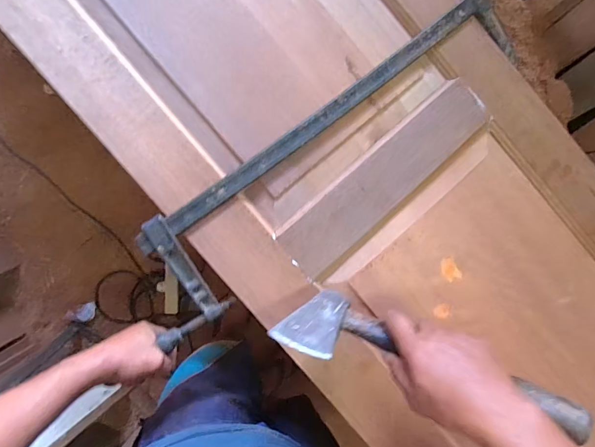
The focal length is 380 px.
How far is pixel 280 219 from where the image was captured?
58.9cm

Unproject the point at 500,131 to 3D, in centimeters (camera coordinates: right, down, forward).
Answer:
(34.4, -15.5, 64.7)

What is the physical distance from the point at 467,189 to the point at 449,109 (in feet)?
0.44

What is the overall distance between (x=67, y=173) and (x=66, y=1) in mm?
857

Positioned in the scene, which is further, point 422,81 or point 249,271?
point 422,81

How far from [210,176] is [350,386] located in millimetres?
374

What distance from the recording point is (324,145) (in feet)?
1.98

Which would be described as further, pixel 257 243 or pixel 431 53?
pixel 431 53

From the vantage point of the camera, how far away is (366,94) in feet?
2.01

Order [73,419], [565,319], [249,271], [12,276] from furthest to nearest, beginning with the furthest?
[12,276]
[73,419]
[565,319]
[249,271]

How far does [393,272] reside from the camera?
594 millimetres

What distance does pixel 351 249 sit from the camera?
58.5 cm

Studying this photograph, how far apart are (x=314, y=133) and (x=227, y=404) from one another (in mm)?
441

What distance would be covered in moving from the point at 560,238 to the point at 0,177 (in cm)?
153.4

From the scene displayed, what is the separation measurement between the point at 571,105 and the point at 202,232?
104.9cm

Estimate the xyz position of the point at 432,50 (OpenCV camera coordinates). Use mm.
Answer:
(226, -286, 647)

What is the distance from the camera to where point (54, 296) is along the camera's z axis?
4.125 ft

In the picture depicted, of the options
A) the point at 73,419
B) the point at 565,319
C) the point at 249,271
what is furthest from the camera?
the point at 73,419

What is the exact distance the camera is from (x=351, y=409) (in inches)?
21.42

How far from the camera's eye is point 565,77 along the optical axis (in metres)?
1.01

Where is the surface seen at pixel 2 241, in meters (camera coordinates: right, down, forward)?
(-0.914, 0.058, 1.187)

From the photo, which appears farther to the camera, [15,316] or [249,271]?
[15,316]

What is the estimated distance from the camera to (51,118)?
128.2cm
